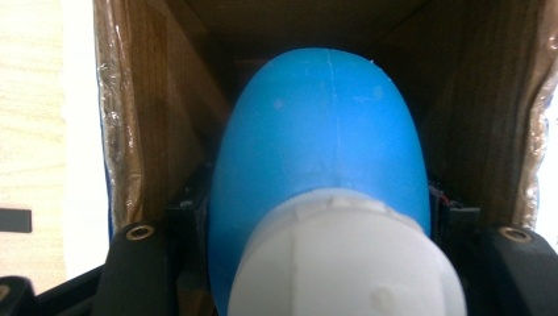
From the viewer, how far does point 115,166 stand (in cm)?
6.6

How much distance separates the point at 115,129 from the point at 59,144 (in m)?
0.236

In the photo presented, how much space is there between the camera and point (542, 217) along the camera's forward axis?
0.236 metres

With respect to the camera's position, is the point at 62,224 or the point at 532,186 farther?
the point at 62,224

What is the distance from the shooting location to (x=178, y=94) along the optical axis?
3.80 inches

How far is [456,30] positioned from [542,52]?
34 mm

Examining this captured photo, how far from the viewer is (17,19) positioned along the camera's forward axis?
0.767ft

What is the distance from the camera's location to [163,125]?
8.5 centimetres

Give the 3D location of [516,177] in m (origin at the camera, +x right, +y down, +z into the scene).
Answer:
(0.055, 0.004, 0.066)

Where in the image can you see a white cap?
[349, 262]

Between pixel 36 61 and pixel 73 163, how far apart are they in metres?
0.090

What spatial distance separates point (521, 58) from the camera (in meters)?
0.066

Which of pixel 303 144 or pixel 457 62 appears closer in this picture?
pixel 303 144

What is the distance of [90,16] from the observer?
22.7cm

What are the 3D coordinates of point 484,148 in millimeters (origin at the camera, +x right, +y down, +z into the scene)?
(56, -3, 77)

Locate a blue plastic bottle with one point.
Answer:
(323, 132)

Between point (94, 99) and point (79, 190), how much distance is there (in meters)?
0.079

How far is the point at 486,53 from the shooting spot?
7.7cm

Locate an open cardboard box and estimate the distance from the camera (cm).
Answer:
[152,119], 7.7 cm

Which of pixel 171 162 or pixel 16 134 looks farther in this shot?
pixel 16 134
